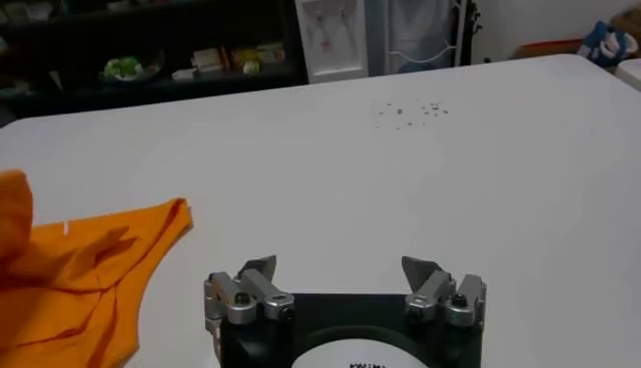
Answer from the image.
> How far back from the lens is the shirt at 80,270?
35.0 cm
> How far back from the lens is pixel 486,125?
46.2 cm
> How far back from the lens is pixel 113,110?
71.6 cm
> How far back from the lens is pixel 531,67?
57.8 cm
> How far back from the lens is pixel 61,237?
40.3 cm
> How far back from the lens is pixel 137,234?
38.9 cm
